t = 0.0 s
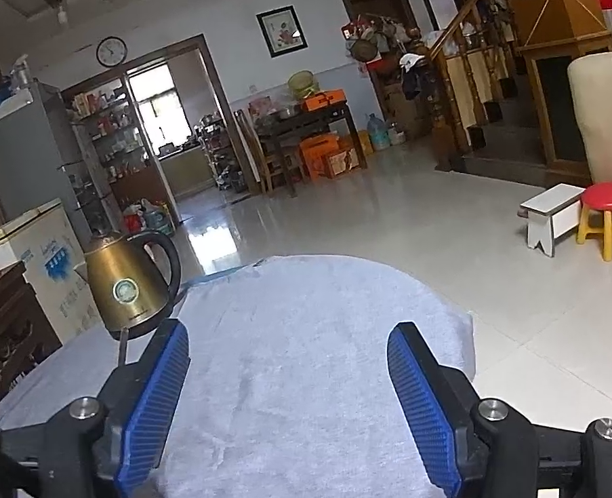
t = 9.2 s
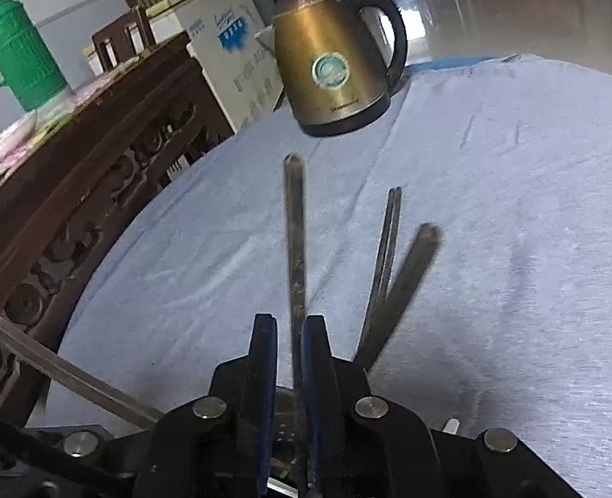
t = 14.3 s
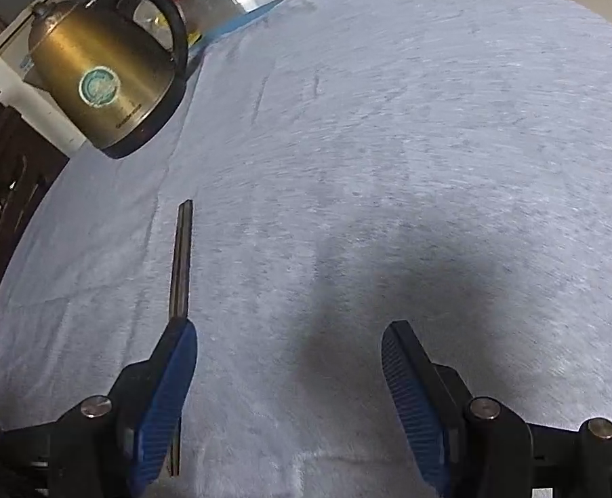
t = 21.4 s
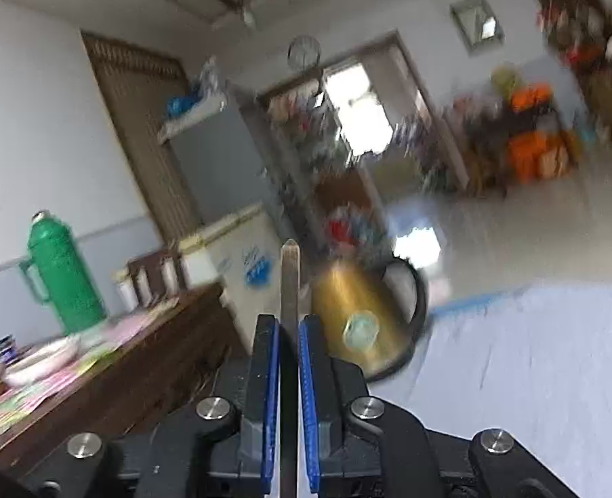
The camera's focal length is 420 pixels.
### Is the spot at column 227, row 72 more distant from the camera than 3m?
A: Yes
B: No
A: Yes

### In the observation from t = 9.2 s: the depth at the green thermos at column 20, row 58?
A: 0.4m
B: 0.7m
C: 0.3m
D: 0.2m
B: 0.7m

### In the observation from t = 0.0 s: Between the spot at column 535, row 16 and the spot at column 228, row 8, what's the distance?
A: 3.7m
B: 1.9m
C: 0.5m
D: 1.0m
A: 3.7m

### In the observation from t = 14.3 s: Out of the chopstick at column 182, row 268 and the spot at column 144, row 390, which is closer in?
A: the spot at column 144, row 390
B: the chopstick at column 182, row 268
A: the spot at column 144, row 390

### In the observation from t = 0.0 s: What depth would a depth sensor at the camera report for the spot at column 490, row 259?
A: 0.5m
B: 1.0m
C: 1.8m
C: 1.8m

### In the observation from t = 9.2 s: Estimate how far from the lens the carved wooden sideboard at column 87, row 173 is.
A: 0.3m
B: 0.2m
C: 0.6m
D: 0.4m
C: 0.6m

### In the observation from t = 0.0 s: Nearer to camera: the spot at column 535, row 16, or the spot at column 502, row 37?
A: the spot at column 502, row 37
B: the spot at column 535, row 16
B: the spot at column 535, row 16

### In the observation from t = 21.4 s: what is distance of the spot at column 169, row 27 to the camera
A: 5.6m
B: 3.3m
B: 3.3m

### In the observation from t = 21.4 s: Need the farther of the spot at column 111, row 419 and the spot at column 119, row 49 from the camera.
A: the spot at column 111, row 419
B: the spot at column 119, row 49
B: the spot at column 119, row 49

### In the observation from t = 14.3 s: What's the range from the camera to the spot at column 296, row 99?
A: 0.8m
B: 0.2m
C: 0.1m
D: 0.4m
D: 0.4m

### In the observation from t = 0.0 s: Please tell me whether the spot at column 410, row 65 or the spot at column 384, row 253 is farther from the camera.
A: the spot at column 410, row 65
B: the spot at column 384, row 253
A: the spot at column 410, row 65

